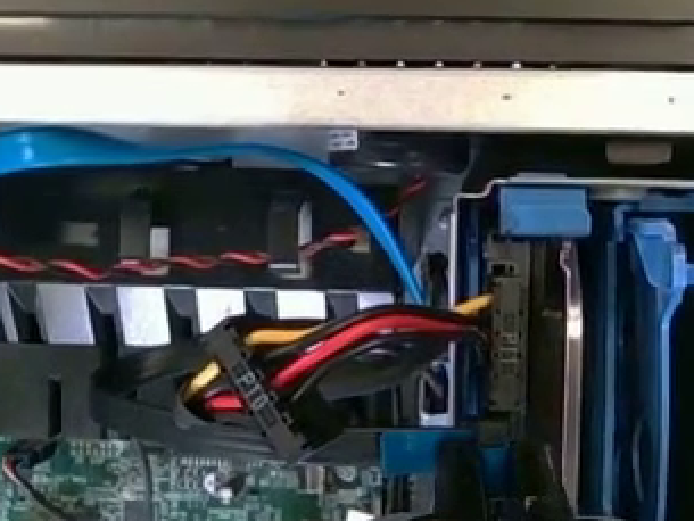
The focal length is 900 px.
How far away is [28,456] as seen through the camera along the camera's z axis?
1.028ft

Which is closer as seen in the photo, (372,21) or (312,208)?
(372,21)

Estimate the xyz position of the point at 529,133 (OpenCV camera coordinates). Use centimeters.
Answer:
(3.1, -2.2, 15.2)

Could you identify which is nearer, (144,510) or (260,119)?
(260,119)

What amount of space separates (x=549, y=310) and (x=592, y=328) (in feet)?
0.121

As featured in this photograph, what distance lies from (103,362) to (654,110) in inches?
6.24

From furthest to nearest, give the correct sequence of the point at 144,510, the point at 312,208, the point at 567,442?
the point at 144,510, the point at 312,208, the point at 567,442

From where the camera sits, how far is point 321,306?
0.753ft

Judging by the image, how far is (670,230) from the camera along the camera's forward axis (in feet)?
0.581

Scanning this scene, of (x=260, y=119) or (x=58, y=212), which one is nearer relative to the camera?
(x=260, y=119)

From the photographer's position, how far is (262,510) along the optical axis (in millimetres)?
320

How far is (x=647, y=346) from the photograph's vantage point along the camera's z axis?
193 millimetres

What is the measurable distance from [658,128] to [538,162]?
2.7 cm

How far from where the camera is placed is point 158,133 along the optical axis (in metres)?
0.167

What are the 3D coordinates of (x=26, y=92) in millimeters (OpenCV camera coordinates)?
(-56, -30, 161)

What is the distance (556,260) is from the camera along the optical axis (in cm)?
17.1

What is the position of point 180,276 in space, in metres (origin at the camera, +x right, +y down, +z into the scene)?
(-0.041, 0.004, 0.229)

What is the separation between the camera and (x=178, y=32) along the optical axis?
0.156 metres

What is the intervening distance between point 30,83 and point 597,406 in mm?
138

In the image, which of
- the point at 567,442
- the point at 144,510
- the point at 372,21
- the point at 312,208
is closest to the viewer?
the point at 372,21

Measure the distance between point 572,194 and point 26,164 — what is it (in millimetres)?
101

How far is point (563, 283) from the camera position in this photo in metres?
0.171

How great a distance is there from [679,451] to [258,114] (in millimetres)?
128
